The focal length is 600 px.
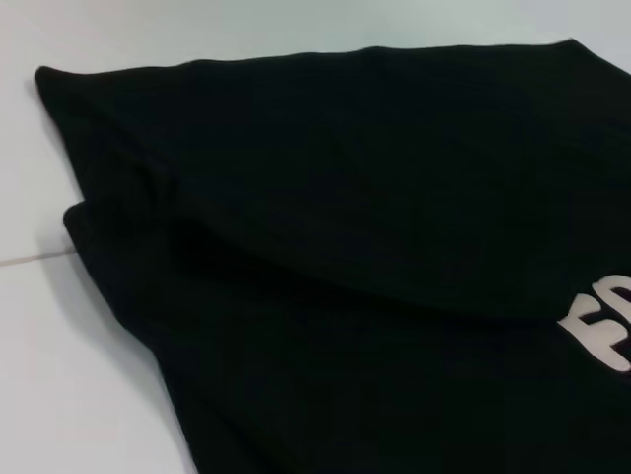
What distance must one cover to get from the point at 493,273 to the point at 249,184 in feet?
0.476

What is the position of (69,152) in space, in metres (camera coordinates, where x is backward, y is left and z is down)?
(-0.344, 0.136, -0.050)

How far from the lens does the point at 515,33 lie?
642mm

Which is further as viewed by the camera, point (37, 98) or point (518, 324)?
point (37, 98)

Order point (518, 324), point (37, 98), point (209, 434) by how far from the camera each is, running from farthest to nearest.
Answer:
1. point (37, 98)
2. point (518, 324)
3. point (209, 434)

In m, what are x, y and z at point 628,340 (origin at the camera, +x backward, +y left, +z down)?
(-0.296, -0.156, 0.049)

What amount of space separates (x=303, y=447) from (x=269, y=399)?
2.3cm

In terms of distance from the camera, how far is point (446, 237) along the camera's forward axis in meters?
0.339

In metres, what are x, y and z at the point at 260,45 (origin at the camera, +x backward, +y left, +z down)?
(-0.511, 0.040, -0.165)

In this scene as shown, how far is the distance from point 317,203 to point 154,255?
0.103 metres

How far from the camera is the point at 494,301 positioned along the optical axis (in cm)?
30.0

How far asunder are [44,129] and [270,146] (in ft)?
0.445

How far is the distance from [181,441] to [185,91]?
0.278 m

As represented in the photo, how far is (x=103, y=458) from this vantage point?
20.9 cm

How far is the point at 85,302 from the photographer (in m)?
0.263

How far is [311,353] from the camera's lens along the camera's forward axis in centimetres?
25.7

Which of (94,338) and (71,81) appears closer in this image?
(94,338)

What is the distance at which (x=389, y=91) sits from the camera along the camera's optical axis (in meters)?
0.477

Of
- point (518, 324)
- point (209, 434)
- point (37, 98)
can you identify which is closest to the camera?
point (209, 434)

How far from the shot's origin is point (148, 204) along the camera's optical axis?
31.2 cm

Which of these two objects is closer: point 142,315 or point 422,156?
point 142,315

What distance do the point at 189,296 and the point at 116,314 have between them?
0.105 feet

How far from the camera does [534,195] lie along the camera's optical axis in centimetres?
38.9
